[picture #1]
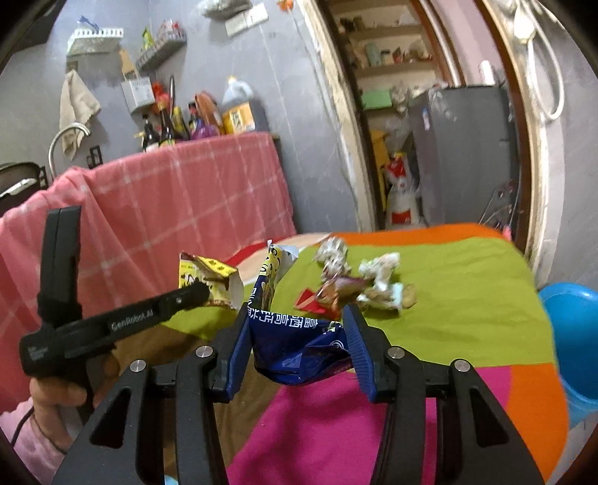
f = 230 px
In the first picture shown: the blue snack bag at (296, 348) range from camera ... 10.8 cm
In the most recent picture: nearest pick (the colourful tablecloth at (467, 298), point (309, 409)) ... Point (309, 409)
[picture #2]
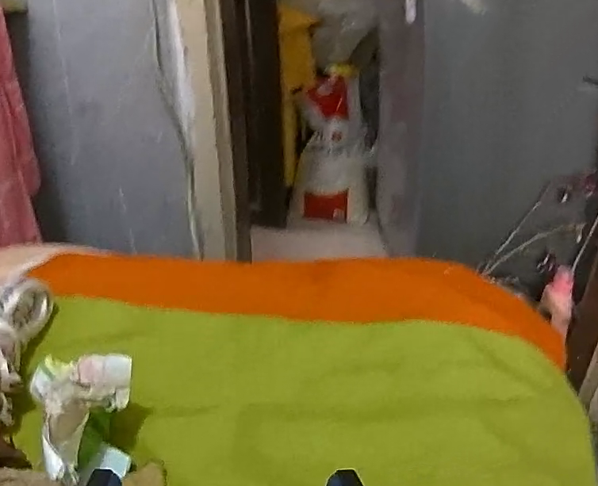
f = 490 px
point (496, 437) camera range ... 15.4 cm
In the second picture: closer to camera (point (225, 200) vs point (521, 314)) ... Point (521, 314)
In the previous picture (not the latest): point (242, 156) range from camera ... 53.0 cm
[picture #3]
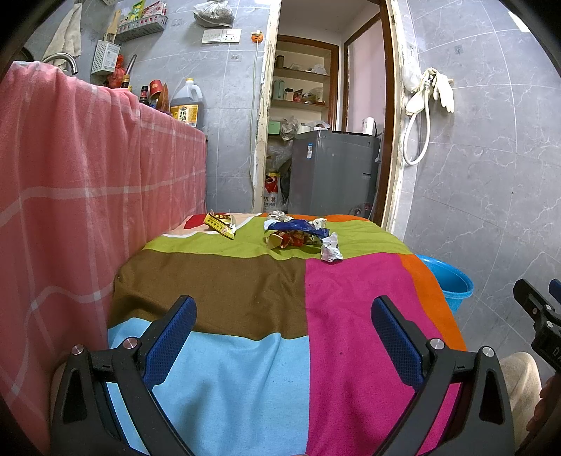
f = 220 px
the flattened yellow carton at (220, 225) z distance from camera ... 39.7 cm
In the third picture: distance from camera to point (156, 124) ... 28.5 cm
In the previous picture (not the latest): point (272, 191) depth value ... 153.7 cm
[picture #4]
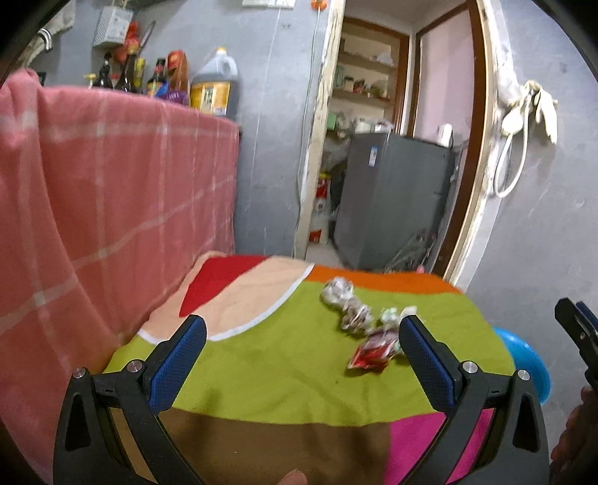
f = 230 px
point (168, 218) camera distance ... 26.0 cm
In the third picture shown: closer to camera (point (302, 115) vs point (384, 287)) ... Point (384, 287)
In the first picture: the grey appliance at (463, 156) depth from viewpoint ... 82.0 cm
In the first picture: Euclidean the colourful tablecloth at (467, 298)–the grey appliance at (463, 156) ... 99.6 cm
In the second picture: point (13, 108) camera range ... 53.9 cm
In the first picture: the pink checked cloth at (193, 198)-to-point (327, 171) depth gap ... 34.5 cm
